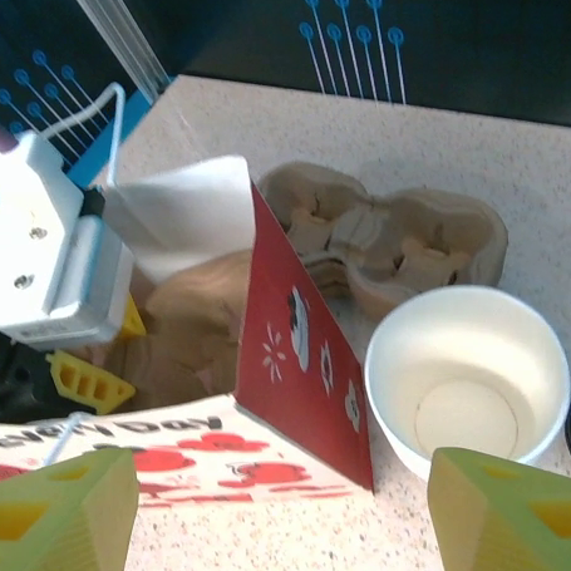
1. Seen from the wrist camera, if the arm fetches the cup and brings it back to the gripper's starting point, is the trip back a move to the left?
yes
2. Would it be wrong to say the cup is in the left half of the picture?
yes
